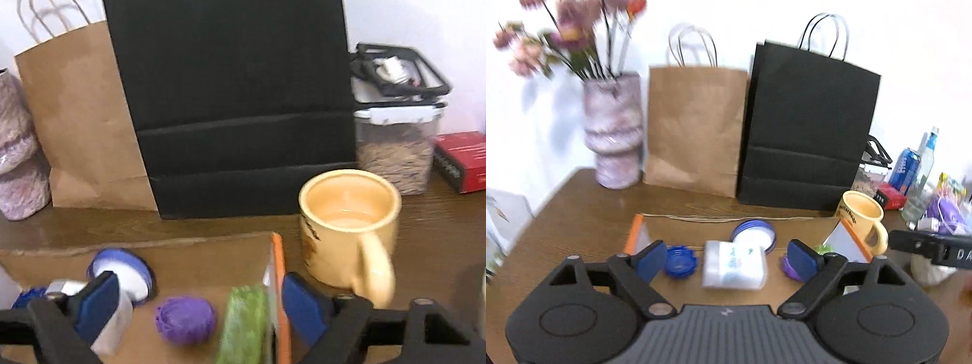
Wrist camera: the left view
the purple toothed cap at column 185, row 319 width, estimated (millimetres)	55
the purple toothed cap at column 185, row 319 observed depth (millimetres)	302
